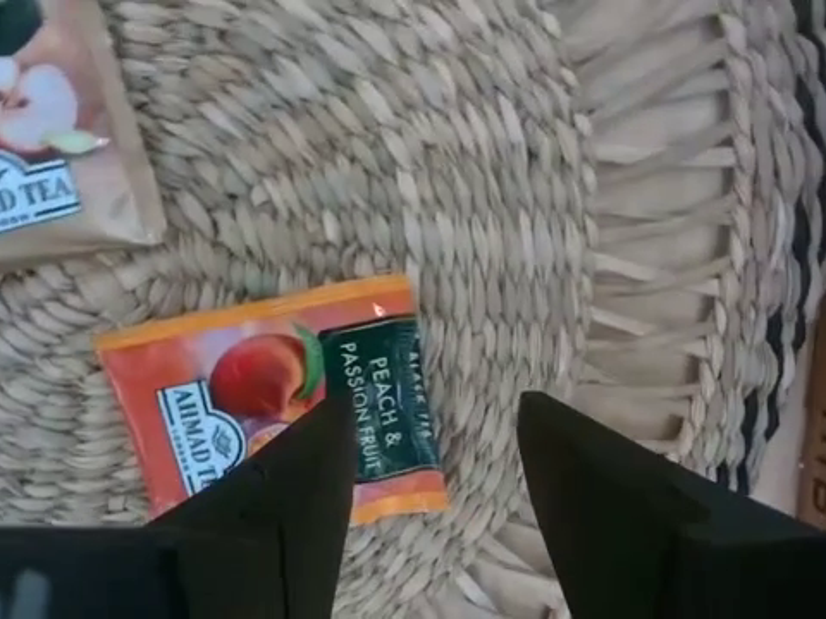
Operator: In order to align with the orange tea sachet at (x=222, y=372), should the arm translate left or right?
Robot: Left
